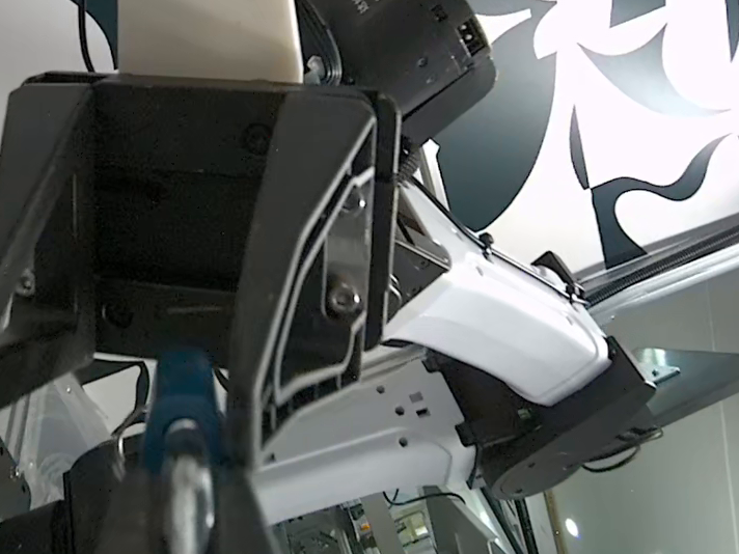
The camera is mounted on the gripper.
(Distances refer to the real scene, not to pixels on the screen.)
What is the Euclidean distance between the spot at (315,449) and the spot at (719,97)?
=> 62.2 centimetres
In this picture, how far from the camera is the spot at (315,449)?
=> 47.4 centimetres
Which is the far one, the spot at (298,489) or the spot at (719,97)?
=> the spot at (719,97)
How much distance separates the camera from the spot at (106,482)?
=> 44.5 centimetres
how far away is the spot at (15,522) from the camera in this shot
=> 46.1 centimetres
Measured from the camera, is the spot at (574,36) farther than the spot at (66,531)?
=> yep
